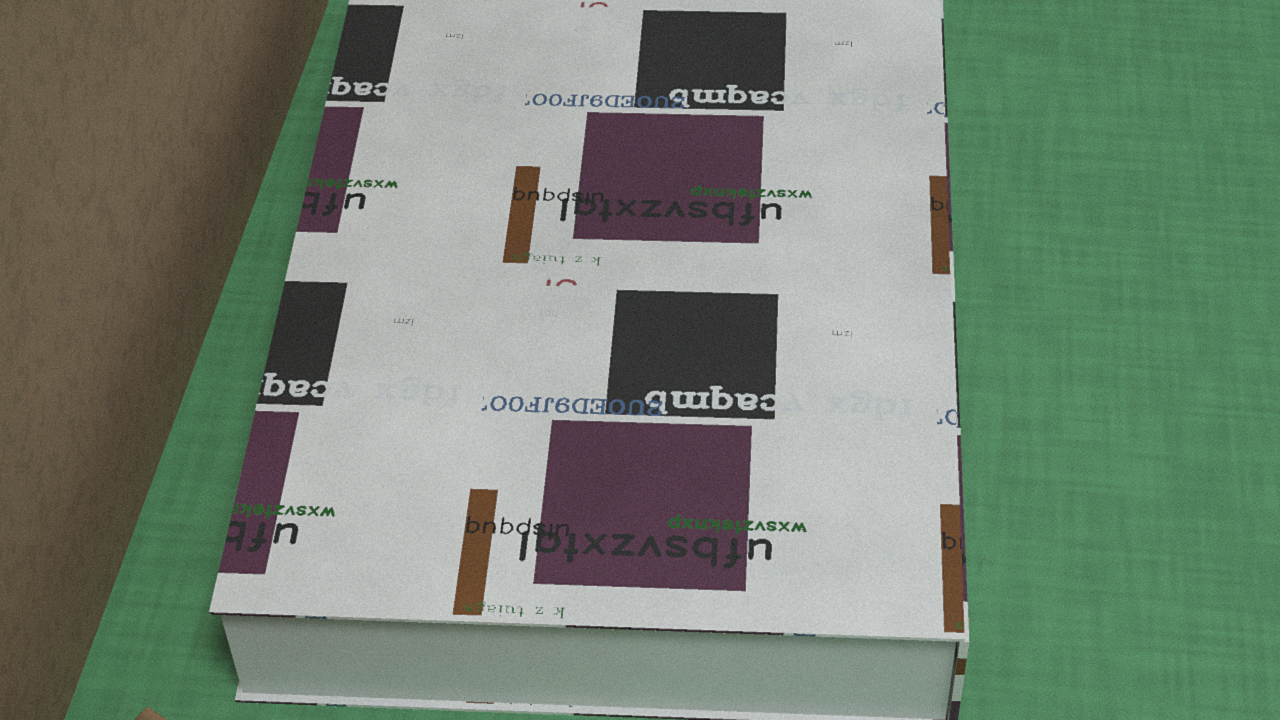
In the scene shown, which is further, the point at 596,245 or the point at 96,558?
the point at 596,245

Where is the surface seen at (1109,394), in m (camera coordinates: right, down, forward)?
(0.119, 0.009, 0.573)

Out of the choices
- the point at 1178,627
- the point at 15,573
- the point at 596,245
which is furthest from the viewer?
the point at 596,245

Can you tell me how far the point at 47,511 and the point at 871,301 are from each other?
199mm

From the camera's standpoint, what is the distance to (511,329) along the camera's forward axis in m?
0.55

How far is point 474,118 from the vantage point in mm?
595

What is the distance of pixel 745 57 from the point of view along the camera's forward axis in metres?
0.61

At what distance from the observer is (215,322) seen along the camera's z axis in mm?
598

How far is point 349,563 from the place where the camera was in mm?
500

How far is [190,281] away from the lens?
0.58 m

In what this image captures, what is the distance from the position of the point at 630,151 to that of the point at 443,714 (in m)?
0.16

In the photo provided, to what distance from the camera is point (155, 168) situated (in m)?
0.54

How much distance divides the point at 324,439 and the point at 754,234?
4.74 inches

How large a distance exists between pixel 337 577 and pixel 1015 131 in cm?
25.0

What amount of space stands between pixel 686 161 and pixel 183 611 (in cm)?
17.0

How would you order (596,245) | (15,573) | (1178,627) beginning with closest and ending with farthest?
1. (15,573)
2. (1178,627)
3. (596,245)

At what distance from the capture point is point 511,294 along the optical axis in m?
0.55

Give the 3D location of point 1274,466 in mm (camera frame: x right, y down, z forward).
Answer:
(156, 26, 556)

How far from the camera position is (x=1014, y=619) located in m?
0.53

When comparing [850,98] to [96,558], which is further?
[850,98]

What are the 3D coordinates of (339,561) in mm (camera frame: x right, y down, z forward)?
(-67, 45, 500)

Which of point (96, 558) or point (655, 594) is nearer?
point (655, 594)

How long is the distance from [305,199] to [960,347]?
17.3 centimetres
